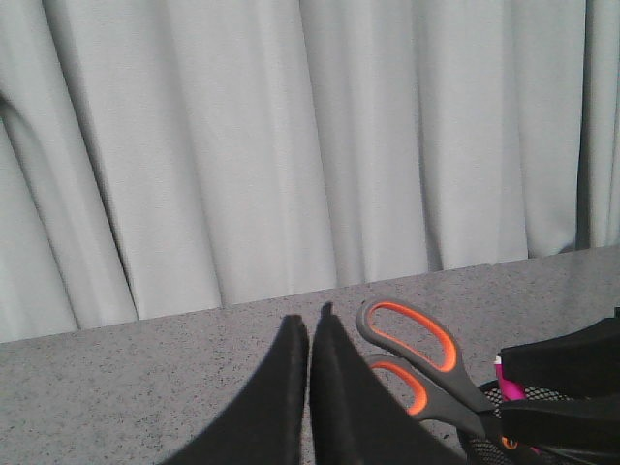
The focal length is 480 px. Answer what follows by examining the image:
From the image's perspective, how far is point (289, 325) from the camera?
0.10 metres

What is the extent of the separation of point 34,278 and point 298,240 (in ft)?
1.03

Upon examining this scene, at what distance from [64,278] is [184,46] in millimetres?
312

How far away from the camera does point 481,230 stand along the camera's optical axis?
663mm

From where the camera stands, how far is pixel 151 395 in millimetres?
480

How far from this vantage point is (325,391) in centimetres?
8.2

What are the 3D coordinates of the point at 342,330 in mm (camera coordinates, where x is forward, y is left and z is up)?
(102, -7, -25)

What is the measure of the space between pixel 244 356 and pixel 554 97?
52.9 centimetres

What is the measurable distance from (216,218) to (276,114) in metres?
0.17

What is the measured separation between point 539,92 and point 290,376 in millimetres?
680

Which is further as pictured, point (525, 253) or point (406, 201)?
point (525, 253)

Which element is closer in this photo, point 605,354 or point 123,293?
point 605,354

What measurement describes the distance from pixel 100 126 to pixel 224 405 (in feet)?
1.04

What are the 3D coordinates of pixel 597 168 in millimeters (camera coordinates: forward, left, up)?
(687, -408, 64)

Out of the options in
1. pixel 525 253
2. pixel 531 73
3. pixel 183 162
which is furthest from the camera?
pixel 525 253

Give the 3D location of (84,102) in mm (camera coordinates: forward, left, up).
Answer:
(520, 244, 120)

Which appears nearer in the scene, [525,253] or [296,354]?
[296,354]

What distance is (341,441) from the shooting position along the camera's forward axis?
65 mm

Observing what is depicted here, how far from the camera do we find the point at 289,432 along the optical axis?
6.7 centimetres

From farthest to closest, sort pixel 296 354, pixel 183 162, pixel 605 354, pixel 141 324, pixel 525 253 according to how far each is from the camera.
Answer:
pixel 525 253
pixel 141 324
pixel 183 162
pixel 605 354
pixel 296 354

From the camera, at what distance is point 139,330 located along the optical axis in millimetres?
588

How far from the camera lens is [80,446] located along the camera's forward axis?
42.7 centimetres

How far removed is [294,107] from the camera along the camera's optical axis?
547 millimetres
